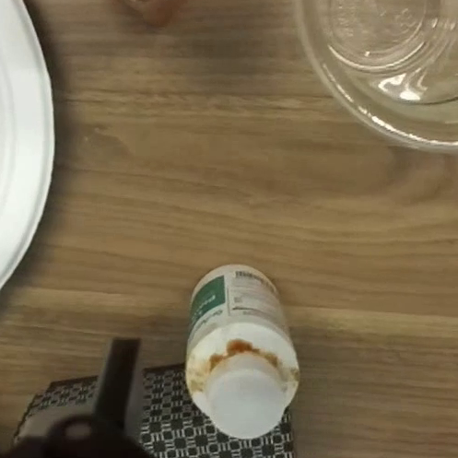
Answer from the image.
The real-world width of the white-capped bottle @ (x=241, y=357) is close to 0.039 metres.
